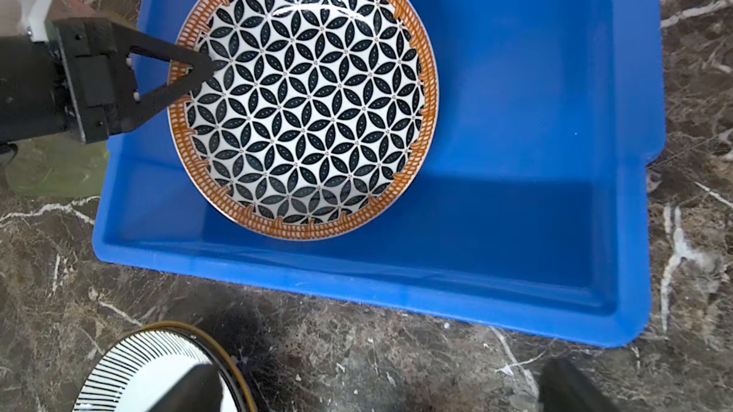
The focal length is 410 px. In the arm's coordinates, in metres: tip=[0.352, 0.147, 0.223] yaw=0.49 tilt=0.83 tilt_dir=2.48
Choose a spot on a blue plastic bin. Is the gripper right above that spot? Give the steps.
Blue plastic bin: pixel (510, 242)
Spot straight below the gripper: (476, 324)
Gap right in the image ≈ 0.009 m
Gap up in the image ≈ 0.040 m
Image right, in the arm's axes = (cos(yaw), sin(yaw)) = (cos(0.49), sin(0.49)) = (0.882, 0.471)
Image up, in the arm's axes = (-sin(yaw), cos(yaw)) = (-0.471, 0.882)
Move = gap right × image right + gap up × image up = 0.009 × (0.882, 0.471) + 0.040 × (-0.471, 0.882) = (-0.011, 0.040) m
New position = tip + move = (0.352, 0.147) + (-0.011, 0.040) = (0.341, 0.187) m
Length of the move = √((-0.011)² + 0.040²) = 0.041 m
Lined up (within 0.02 m)? 0.041 ≥ 0.02, so no
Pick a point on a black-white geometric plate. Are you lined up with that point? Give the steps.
Black-white geometric plate: pixel (302, 135)
Spot straight below the gripper: (476, 324)
Gap right in the image ≈ -0.139 m
Gap up in the image ≈ 0.120 m
Image right, in the arm's axes = (cos(yaw), sin(yaw)) = (cos(0.49), sin(0.49)) = (0.882, 0.471)
Image up, in the arm's axes = (-sin(yaw), cos(yaw)) = (-0.471, 0.882)
Move = gap right × image right + gap up × image up = -0.139 × (0.882, 0.471) + 0.120 × (-0.471, 0.882) = (-0.179, 0.040) m
New position = tip + move = (0.352, 0.147) + (-0.179, 0.040) = (0.173, 0.187) m
Length of the move = √((-0.179)² + 0.040²) = 0.183 m
Lined up (within 0.02 m)? 0.183 ≥ 0.02, so no
